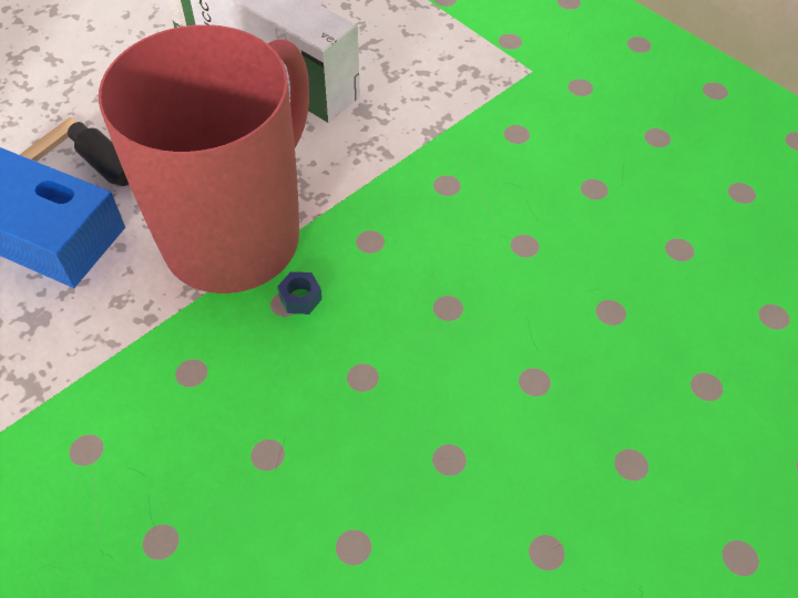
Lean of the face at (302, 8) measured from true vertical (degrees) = 90°
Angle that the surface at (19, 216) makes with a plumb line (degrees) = 90°
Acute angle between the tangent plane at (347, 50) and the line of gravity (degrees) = 0°
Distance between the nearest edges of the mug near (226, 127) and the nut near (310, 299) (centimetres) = 0.8 centimeters
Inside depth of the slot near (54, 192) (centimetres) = 1.3 centimeters
